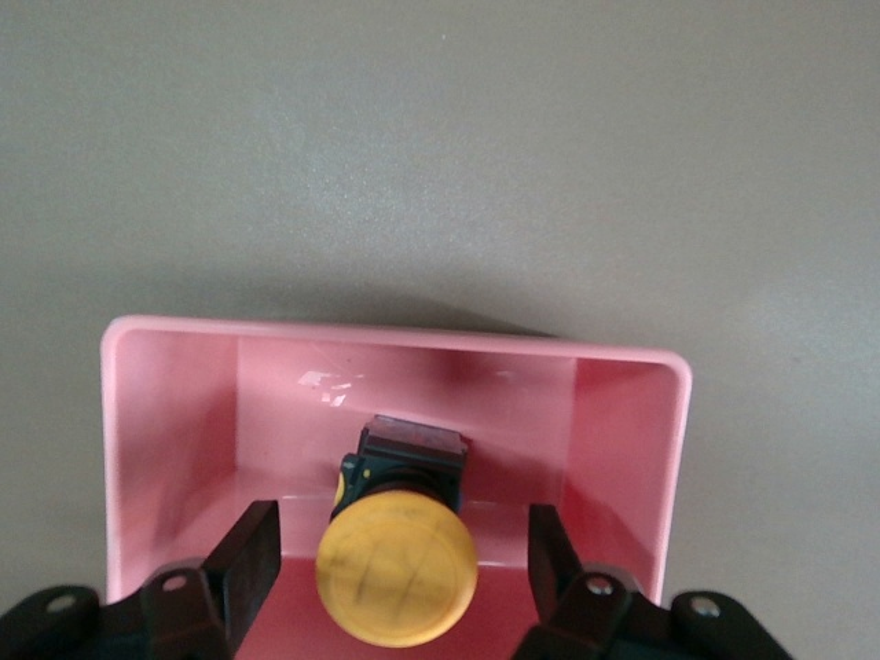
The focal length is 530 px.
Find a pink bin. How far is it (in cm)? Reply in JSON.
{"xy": [230, 413], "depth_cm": 19.2}
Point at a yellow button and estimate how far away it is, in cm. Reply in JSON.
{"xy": [395, 567], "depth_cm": 12.3}
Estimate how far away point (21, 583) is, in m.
0.204
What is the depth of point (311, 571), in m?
0.200
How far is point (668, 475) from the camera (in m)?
0.139
